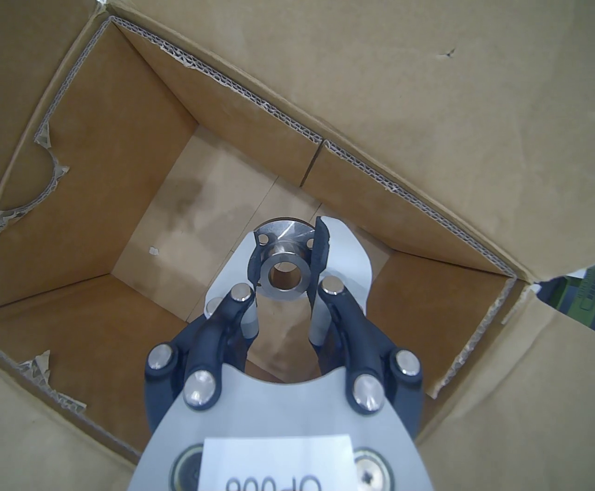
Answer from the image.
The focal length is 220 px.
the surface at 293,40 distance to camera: 0.093 m
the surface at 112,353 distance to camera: 0.188 m
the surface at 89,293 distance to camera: 0.228 m
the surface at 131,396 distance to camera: 0.166 m
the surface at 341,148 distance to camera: 0.122 m
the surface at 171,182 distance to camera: 0.275 m
